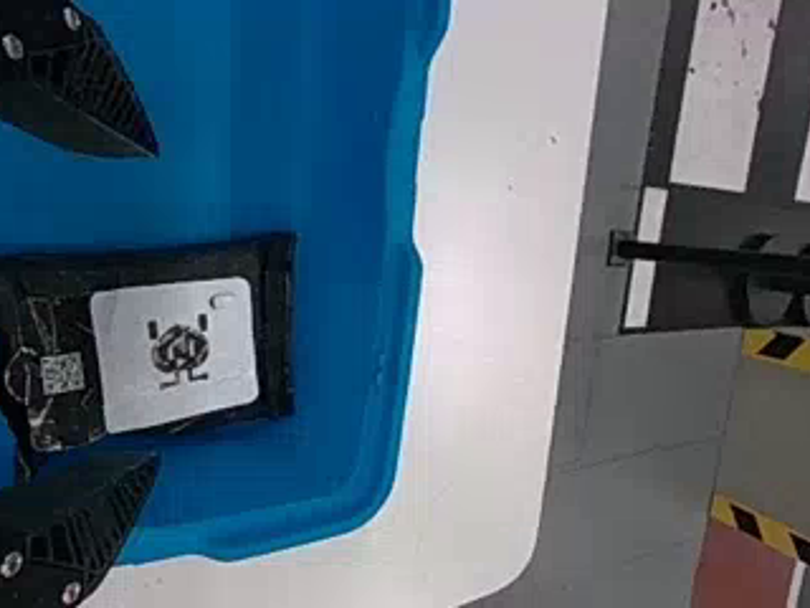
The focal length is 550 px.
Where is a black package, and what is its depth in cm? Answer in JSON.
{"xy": [143, 335], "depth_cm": 21.5}
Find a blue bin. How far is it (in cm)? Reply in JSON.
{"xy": [282, 82], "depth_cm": 25.6}
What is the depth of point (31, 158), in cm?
21.4
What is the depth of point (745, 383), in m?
1.912
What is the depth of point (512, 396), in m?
0.367
